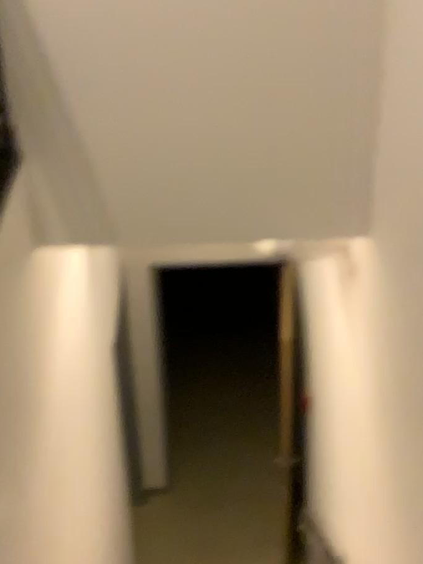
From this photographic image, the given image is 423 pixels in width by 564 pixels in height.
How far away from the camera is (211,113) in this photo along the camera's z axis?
337 centimetres

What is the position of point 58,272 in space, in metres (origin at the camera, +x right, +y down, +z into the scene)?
(-0.65, -0.04, 4.29)

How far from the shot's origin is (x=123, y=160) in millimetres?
3444

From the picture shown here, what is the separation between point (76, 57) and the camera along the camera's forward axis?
327cm

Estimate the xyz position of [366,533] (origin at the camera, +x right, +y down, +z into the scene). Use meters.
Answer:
(0.56, 0.91, 3.63)

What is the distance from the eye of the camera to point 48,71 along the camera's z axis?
3.29 metres

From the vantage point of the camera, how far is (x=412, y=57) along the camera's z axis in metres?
2.54

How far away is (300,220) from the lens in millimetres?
3546

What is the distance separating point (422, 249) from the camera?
2.53m

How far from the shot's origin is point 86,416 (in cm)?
487

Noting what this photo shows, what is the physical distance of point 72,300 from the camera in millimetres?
4694
